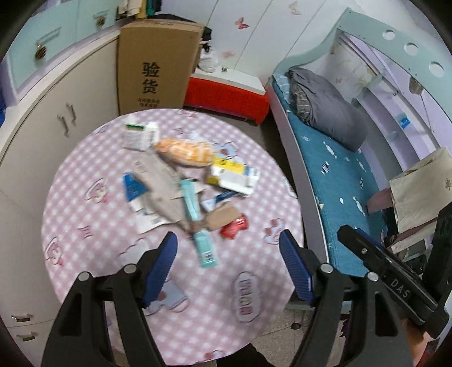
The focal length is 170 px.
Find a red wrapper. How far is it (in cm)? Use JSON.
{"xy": [234, 227], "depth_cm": 30.0}
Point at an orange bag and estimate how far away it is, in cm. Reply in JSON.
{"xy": [185, 150], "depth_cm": 31.8}
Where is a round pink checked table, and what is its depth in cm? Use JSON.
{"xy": [93, 248], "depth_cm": 21.3}
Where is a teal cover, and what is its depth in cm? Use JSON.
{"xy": [336, 180], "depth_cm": 102.1}
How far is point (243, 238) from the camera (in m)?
0.32
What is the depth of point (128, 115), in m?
0.36
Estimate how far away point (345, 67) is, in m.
1.21
